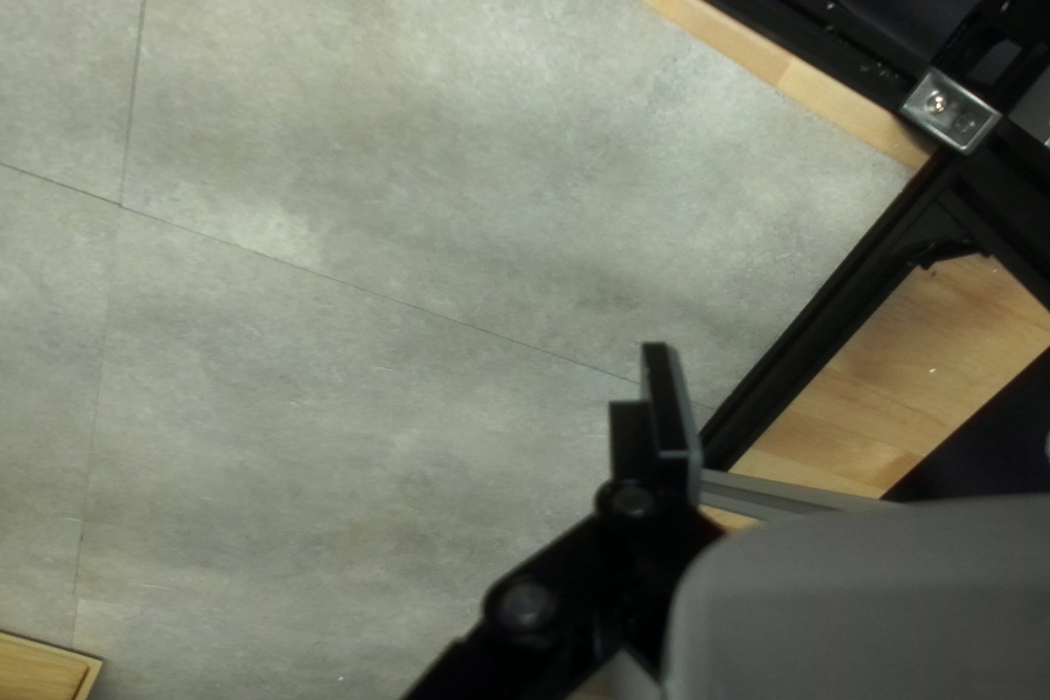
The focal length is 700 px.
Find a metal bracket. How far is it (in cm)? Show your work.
Pixel: (944, 107)
Endpoints: (915, 88), (985, 137)
Apparent size = √((985 − 915)² + (137 − 88)²) = 85 px
Actual size ≈ 3.5 cm
Distance = focal length × actual size / apparent size = 700 × 3.5 / 85 = 28.8 cm
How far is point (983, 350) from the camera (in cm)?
39.6
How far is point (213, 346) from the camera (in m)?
0.34
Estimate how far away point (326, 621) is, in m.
0.50
